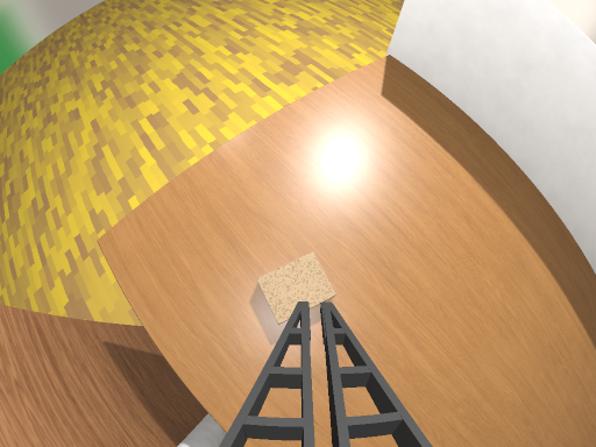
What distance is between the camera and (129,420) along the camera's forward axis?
47.2 cm

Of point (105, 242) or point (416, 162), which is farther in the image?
point (416, 162)

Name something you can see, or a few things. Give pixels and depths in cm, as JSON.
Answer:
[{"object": "box", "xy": [296, 286], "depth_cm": 40.9}]

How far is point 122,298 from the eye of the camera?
1.119m

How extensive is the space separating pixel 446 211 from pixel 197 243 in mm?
481

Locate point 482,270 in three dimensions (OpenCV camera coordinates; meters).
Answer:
(0.369, 0.094, 0.473)

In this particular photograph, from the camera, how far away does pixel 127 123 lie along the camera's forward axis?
1489mm

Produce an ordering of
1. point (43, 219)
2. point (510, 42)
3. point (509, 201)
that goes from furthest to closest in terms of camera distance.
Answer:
1. point (43, 219)
2. point (509, 201)
3. point (510, 42)

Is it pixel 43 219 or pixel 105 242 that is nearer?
pixel 105 242

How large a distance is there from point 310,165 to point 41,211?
1.775 metres

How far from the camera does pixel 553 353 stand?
1.335ft

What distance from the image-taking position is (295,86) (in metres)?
1.647

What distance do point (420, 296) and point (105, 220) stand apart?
4.859ft

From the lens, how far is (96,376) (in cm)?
48.8

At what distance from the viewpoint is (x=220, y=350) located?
0.402m

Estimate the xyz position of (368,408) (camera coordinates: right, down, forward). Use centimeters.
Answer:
(11.4, 29.9, 37.8)

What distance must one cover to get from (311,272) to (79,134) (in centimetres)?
196.1

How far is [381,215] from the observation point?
502 mm
